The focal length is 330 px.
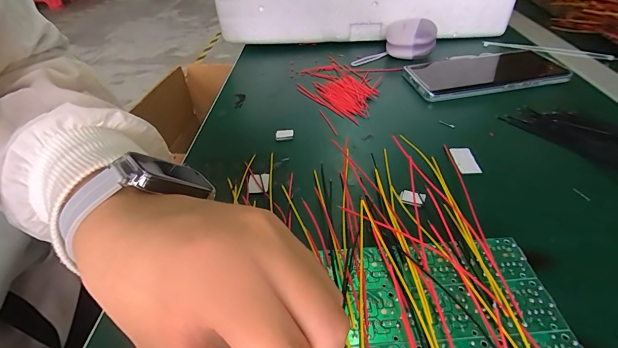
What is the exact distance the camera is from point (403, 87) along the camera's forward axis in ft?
1.16

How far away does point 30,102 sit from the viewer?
7.95 inches

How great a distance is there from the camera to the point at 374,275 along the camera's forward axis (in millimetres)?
168

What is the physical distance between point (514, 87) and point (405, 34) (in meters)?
0.14

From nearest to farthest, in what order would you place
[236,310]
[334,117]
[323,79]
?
[236,310]
[334,117]
[323,79]

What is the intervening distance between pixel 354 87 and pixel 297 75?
0.08m

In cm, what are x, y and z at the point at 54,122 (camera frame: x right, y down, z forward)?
(-13.3, -2.7, 17.6)

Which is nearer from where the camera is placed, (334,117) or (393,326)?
(393,326)

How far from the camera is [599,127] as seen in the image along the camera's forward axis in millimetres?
262

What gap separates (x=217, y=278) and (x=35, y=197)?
5.68 inches

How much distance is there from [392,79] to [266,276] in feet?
1.03

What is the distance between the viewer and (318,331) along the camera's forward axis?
107mm

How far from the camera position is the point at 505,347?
0.449ft

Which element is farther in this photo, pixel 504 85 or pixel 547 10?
pixel 547 10

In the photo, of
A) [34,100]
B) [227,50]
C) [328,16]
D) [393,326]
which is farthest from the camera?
[227,50]

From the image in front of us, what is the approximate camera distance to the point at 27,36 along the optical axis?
0.725 feet

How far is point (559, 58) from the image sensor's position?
37.8 cm

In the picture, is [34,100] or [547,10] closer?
[34,100]

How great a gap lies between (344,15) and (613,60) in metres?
0.32

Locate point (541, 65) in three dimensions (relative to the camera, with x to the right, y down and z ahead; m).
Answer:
(0.255, -0.118, 0.350)

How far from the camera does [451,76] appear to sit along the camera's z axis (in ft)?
1.22

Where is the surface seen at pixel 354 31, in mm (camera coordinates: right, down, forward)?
(61, -189, 434)

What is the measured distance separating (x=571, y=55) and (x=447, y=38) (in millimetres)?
144
